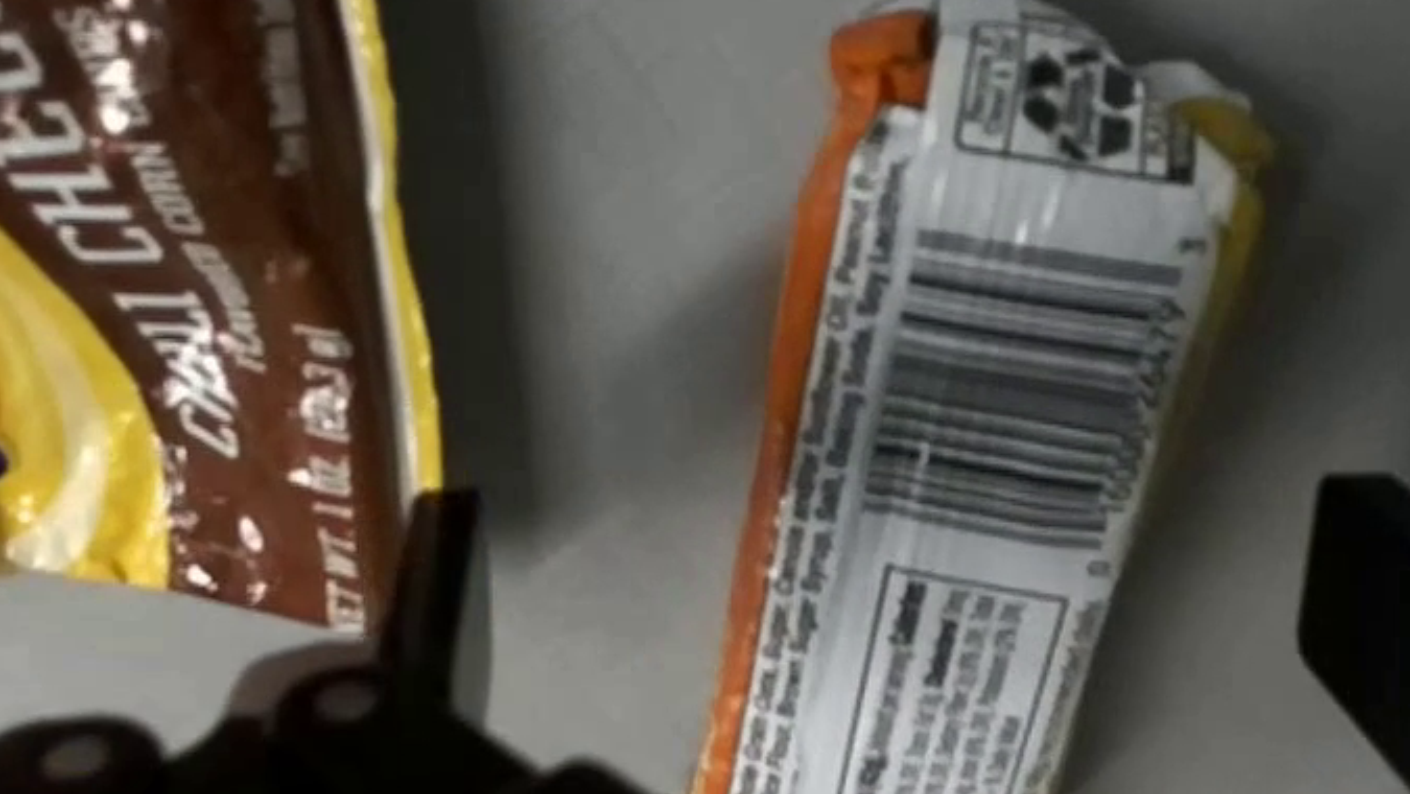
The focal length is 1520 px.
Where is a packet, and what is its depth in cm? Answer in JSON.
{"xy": [1028, 201], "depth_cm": 14.3}
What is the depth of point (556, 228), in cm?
17.8
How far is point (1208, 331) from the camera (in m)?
0.148
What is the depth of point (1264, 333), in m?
0.173
